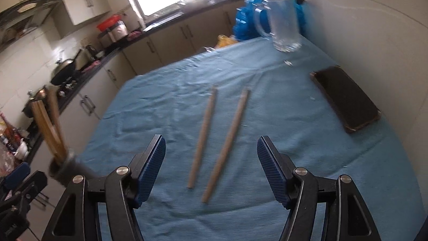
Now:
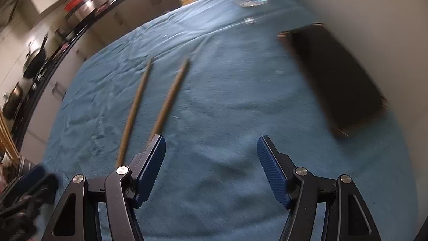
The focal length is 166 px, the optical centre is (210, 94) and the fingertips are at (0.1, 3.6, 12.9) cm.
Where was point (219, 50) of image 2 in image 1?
[270, 83]
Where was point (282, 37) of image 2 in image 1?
[312, 75]
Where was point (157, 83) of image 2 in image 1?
[224, 104]
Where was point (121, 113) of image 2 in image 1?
[192, 123]
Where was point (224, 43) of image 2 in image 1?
[273, 79]
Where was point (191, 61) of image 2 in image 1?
[251, 90]
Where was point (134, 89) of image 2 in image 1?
[203, 107]
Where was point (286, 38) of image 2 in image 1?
[315, 76]
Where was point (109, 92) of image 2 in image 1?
[172, 108]
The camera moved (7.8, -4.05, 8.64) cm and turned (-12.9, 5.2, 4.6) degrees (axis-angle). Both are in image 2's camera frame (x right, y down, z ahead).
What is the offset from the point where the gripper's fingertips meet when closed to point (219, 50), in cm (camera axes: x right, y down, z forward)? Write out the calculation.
Match in image 1: (270, 83)
Lens distortion: too large to triangulate
Depth by eye ≈ 24.3 cm
Right of the camera ≈ 1.3 cm
Down from the camera ≈ -6.6 cm
From the fingertips = (right, down, depth) - fingertips = (1.3, -6.6, 24.3) - (0.1, 3.6, 12.9) = (1.2, -10.2, 11.4) cm
Would closing now pinch that exact spot? no
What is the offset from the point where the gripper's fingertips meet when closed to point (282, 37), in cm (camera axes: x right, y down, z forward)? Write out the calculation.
Match in image 1: (312, 75)
Lens distortion: too large to triangulate
Depth by eye ≈ 20.6 cm
Right of the camera ≈ 10.0 cm
Down from the camera ≈ -8.0 cm
From the fingertips = (right, down, depth) - fingertips = (10.0, -8.0, 20.6) - (0.1, 3.6, 12.9) = (9.9, -11.6, 7.7) cm
Would closing now pinch that exact spot? no
